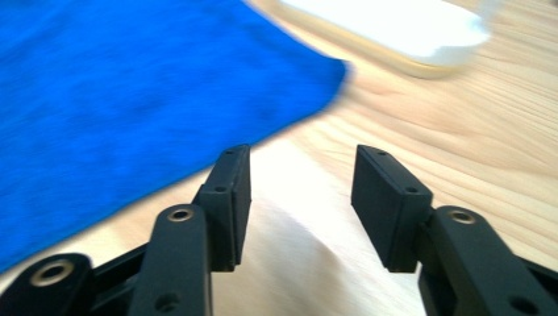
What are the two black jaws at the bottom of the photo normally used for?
They are normally used for gripping and holding objects.
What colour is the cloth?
The cloth is blue.
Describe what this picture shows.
A black gripper with its jaws open is above a light wood-grain surface, with some fabric on the left and a blurry white object with a tan edge at the top right.
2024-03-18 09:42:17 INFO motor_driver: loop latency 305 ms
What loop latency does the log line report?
The log line reports a loop latency of 305 ms.
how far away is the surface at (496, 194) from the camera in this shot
Close to 14 centimeters.
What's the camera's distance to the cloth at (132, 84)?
19 centimeters.
